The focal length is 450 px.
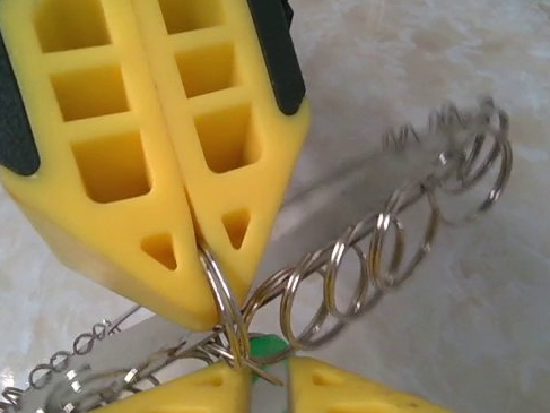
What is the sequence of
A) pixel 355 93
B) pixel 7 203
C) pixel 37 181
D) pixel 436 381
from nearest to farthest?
pixel 37 181 → pixel 436 381 → pixel 7 203 → pixel 355 93

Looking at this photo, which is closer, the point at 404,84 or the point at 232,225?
the point at 232,225

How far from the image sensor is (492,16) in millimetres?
454

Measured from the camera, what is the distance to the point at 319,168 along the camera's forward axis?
33.4cm

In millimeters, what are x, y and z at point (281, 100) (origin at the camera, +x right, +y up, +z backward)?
(1, 19, -78)

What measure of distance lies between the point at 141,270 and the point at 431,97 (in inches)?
14.26

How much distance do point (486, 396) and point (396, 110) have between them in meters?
0.23

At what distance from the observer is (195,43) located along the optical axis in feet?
0.24

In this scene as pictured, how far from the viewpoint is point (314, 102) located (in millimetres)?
378

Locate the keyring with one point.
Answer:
[224, 294]

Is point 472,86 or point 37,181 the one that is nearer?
point 37,181

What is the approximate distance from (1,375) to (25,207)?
23.3cm

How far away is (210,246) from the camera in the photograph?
0.236 ft

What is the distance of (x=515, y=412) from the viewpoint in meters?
0.23

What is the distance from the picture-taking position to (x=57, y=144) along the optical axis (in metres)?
0.07

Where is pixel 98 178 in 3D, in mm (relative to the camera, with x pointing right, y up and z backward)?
(-30, 5, -74)

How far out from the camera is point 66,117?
7.3 cm

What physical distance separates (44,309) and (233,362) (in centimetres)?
23.0
